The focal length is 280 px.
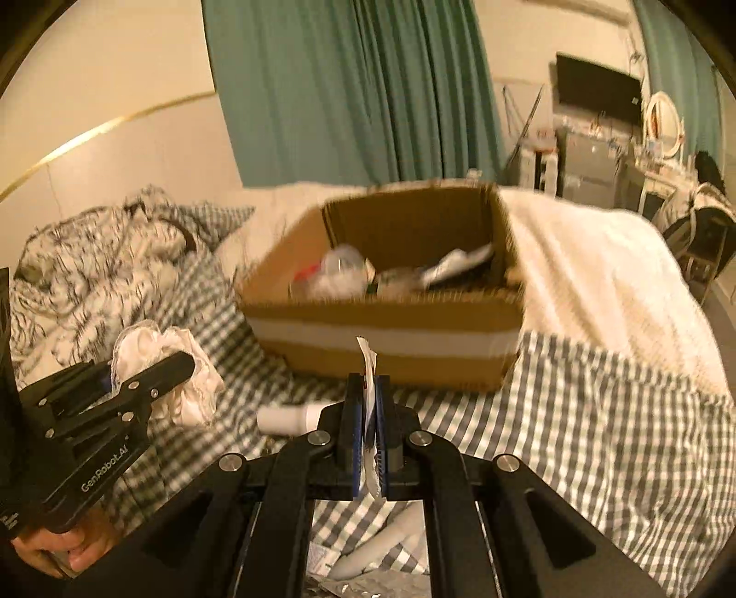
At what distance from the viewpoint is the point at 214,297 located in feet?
1.421

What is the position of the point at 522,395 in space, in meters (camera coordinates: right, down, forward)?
(0.162, 0.091, 0.255)

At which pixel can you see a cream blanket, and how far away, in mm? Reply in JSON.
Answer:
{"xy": [598, 276], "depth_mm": 324}

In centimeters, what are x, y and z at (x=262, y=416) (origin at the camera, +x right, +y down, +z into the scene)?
(-11.3, 11.6, 27.6)

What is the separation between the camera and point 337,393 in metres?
0.314

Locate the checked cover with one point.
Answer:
[598, 437]

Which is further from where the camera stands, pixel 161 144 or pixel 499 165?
pixel 499 165

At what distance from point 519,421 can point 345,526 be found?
0.191 metres

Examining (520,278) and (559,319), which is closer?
(520,278)

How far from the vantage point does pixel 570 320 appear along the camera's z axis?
0.303 m

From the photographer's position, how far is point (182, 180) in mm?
724

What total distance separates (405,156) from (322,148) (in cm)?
78.4

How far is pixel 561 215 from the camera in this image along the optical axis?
422mm

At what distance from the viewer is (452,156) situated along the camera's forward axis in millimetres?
1836

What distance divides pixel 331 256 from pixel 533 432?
0.286 meters

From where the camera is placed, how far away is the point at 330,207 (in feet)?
1.306

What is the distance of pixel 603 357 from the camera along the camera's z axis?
24.3 cm

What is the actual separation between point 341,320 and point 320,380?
13.4 centimetres

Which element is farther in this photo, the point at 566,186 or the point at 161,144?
the point at 566,186
